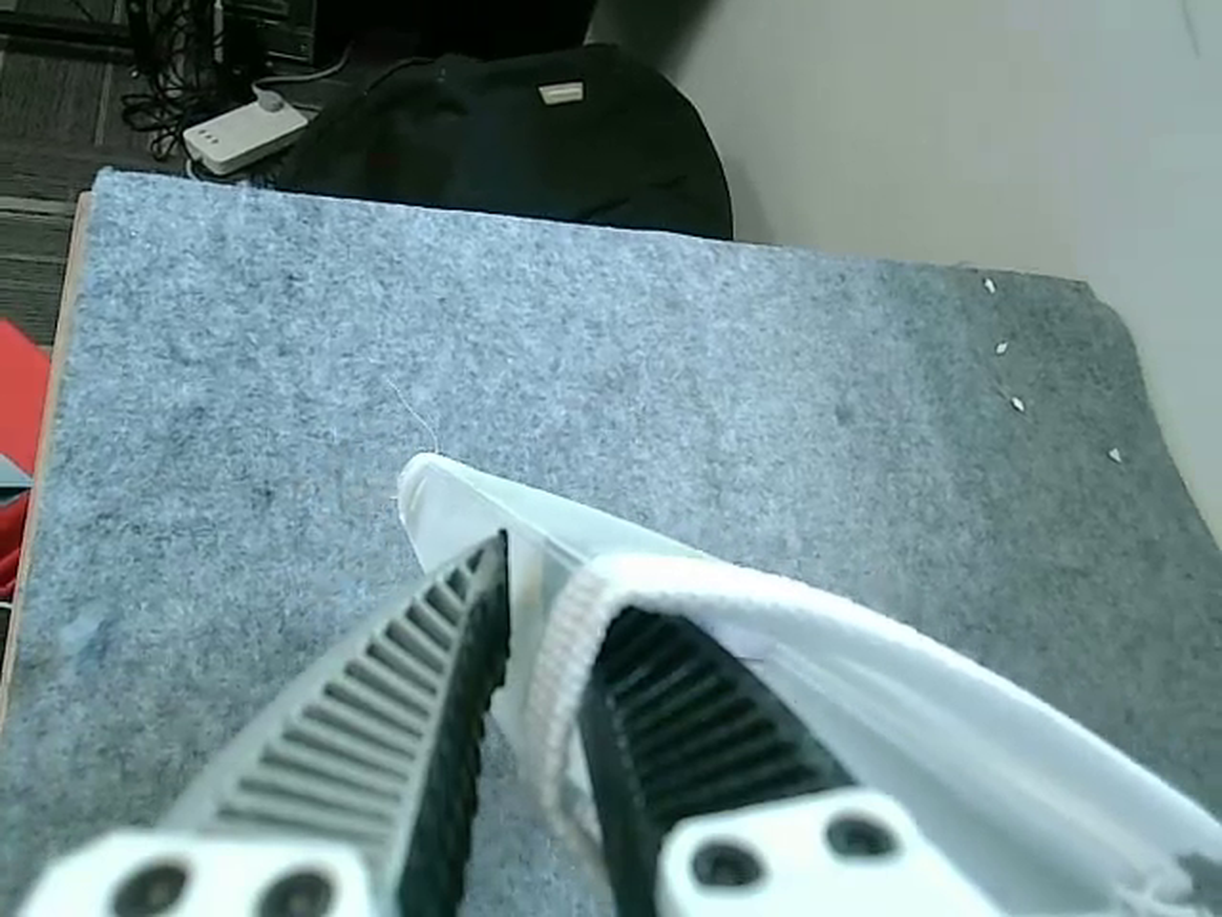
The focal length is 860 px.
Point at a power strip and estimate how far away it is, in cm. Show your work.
Pixel: (245, 130)
Endpoints: (193, 159), (297, 111)
Span in the image = √((297 - 193)² + (159 - 111)²) = 115 px
Real span ≈ 20.2 cm
Distance = focal length × real span / span in the image = 860 × 20.2 / 115 = 151.1 cm
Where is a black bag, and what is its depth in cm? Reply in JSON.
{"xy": [518, 144], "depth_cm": 89.0}
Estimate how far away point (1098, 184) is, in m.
0.64
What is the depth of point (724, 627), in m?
0.12
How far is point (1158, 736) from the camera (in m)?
0.45
